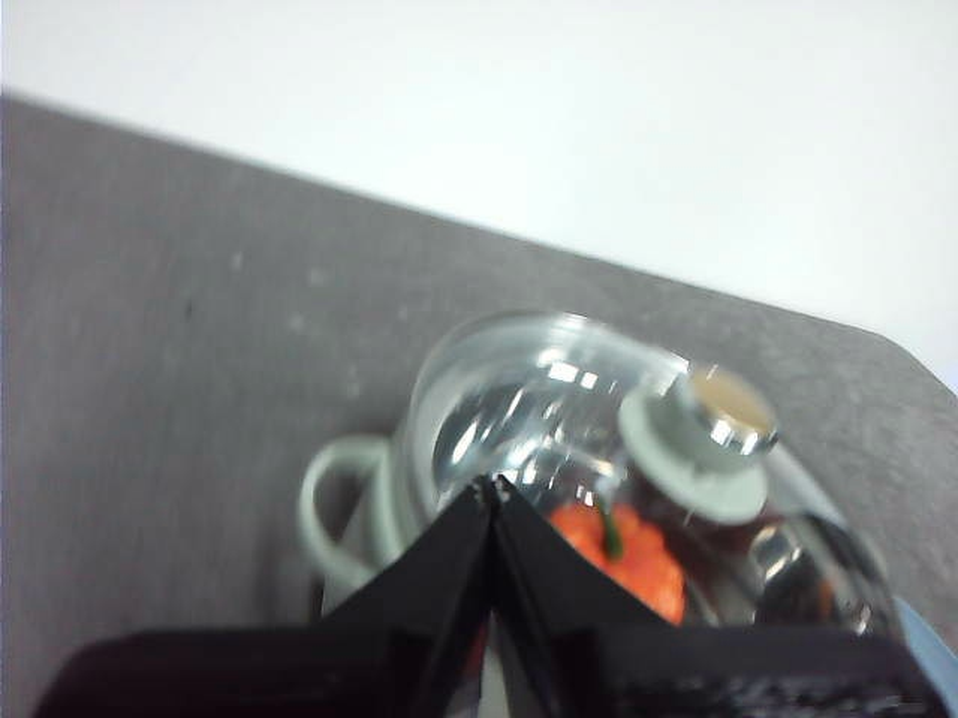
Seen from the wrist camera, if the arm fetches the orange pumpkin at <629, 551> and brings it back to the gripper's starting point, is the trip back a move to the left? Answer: yes
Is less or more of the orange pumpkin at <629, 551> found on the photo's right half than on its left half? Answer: more
